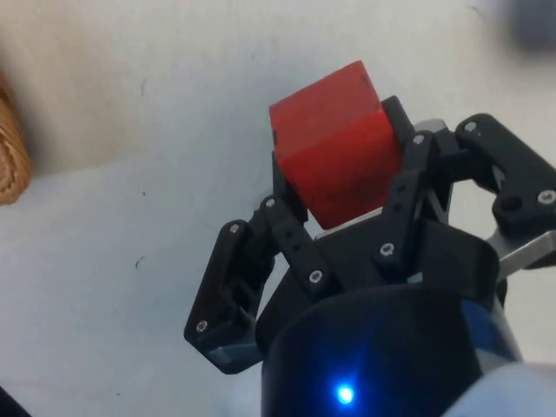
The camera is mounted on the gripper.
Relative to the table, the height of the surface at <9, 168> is 7cm.
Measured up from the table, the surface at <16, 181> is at 7cm.
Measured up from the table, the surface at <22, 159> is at 7cm.
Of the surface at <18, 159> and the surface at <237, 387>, the surface at <237, 387> is lower.
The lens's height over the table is 35cm.
